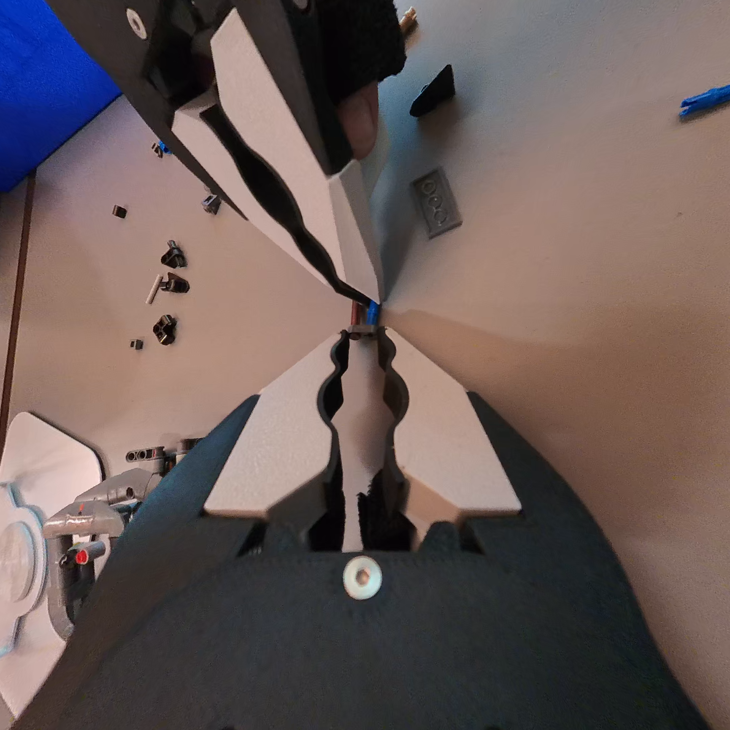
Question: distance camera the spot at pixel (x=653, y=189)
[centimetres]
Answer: About 11.5 centimetres.

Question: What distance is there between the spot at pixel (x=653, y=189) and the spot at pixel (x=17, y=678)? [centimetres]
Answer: 52.8 centimetres

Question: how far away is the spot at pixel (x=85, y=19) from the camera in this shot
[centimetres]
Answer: Roughly 9.2 centimetres.

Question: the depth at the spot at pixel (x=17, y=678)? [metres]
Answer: Its depth is about 0.252 metres.

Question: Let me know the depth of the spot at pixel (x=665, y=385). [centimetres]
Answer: 10.8 centimetres or so.

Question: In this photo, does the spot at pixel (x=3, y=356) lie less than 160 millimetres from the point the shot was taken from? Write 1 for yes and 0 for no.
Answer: 0

